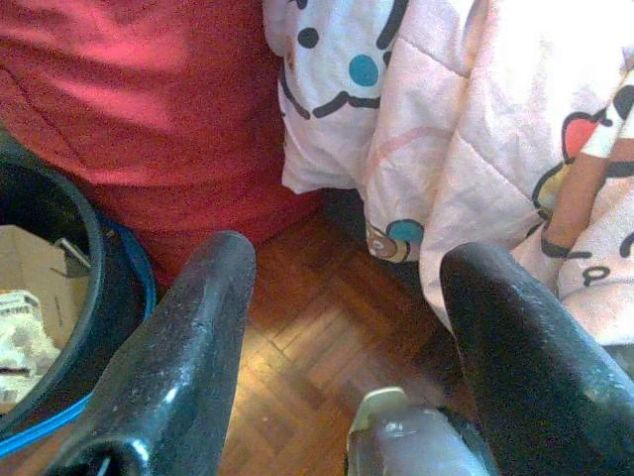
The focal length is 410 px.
how far away is the wooden floor at 328,328 from the camera in this shot
(Unit: centimeters) It's about 61.8cm away.
Quick one: depth of the spot at pixel 332,85? (Unit: centimeters) I'd say 35.9cm.
What depth does the camera see the spot at pixel 430,35 at? (Unit: centimeters) Close to 28.2cm.
Need the closer of the spot at pixel 167,59 and the spot at pixel 302,315 to the camera. It looks like the spot at pixel 167,59 is nearer.
